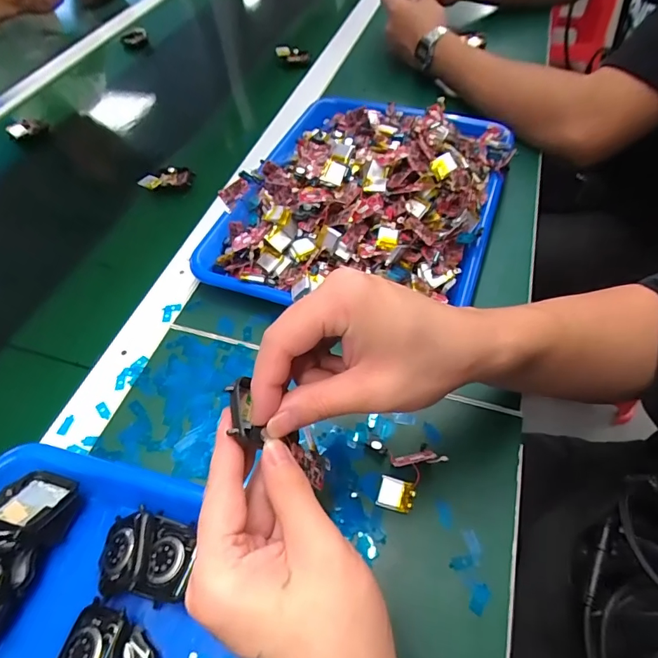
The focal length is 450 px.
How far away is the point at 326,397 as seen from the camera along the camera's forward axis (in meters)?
0.22

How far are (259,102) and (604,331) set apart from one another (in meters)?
1.31

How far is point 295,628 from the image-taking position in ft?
0.57

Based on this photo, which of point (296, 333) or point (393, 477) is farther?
point (393, 477)

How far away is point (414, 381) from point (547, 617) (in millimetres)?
258

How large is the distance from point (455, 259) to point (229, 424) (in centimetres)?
26.4

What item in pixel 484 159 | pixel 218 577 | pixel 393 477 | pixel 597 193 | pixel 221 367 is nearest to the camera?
pixel 218 577

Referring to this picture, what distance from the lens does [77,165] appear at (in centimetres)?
115.9

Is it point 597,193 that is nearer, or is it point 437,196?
point 437,196

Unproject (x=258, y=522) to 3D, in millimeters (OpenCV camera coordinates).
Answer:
(-36, 98, 229)

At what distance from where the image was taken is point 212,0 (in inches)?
45.70

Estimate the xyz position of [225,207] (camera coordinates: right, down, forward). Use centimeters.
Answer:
(-10.2, -12.0, 44.5)

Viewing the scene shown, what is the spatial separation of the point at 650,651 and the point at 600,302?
0.23 m

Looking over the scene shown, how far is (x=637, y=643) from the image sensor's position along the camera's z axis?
11.91 inches

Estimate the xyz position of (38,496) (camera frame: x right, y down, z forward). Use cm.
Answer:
(-18.7, 10.8, 29.0)

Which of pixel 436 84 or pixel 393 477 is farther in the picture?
pixel 436 84

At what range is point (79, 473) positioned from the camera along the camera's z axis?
29.8 centimetres

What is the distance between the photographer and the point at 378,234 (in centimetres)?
40.2

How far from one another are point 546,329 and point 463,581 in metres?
0.16

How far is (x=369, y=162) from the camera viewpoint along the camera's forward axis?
41.0 cm

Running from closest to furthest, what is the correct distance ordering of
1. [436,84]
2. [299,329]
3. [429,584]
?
[299,329], [429,584], [436,84]

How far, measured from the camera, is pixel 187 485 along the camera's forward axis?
0.948 feet

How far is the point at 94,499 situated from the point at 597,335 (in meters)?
0.35
